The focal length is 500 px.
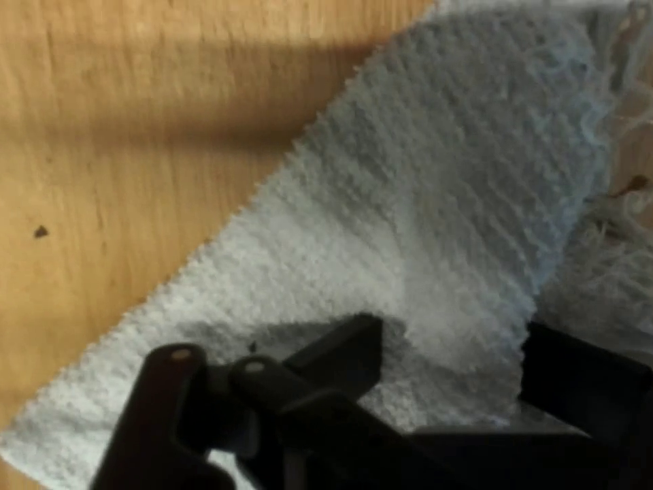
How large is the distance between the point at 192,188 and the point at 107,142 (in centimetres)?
2.8

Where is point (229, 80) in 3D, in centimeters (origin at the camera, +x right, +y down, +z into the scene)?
(-2.8, -4.7, 14.3)

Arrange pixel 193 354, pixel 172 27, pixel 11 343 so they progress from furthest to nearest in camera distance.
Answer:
pixel 11 343 → pixel 172 27 → pixel 193 354

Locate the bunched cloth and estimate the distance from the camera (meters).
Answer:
(404, 231), 0.136 meters

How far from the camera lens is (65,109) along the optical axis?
0.148 metres

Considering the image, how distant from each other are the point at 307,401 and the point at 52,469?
109 mm

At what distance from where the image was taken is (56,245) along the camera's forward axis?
0.516ft

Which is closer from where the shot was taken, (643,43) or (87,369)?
(643,43)

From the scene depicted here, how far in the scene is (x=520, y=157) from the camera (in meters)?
0.128

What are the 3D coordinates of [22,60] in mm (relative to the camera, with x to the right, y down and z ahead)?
(-87, -53, 146)

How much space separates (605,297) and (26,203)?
174 millimetres

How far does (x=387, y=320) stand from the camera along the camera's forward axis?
0.140 metres

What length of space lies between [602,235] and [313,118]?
8.9 centimetres

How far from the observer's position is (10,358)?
0.167 meters

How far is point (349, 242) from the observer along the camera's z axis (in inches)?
5.46

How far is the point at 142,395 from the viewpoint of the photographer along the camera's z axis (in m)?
0.102

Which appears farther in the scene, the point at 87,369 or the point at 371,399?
the point at 87,369

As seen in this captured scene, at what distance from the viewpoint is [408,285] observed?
0.137 metres
